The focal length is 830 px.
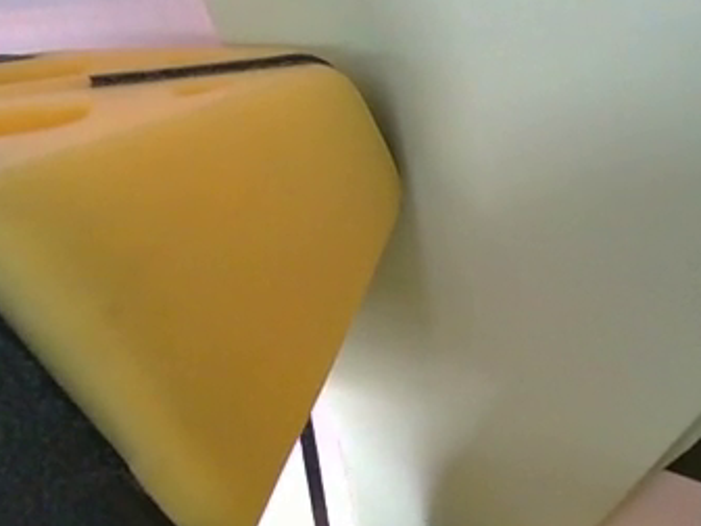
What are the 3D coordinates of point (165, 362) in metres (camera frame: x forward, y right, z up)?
(0.057, -0.012, -0.007)

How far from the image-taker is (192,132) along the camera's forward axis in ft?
0.200

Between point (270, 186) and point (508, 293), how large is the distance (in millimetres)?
23

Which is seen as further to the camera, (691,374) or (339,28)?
(339,28)

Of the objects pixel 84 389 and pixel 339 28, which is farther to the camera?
pixel 339 28

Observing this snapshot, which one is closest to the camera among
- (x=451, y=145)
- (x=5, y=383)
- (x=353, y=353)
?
(x=5, y=383)

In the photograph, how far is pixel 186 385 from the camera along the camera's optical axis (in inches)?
2.29

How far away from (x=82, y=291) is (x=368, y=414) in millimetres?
51

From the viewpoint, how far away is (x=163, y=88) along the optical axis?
0.232 ft

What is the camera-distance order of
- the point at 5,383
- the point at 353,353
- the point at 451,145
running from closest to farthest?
the point at 5,383
the point at 451,145
the point at 353,353

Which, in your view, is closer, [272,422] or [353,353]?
[272,422]

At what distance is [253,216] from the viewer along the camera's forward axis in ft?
0.211

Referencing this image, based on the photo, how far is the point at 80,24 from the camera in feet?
0.437

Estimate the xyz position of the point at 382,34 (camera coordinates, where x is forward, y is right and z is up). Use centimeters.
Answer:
(7.7, 0.3, 2.1)

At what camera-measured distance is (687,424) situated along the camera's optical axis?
0.201 feet

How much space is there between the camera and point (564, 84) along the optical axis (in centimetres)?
6.2

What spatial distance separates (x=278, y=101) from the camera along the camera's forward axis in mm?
68

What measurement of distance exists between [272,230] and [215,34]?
44mm

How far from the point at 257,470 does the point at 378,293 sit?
0.031 metres

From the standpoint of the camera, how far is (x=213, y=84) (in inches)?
2.76

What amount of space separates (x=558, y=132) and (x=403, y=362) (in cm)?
3.4

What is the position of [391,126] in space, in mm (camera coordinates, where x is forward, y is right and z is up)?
(80, 4, 13)

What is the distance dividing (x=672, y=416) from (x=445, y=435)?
29 mm
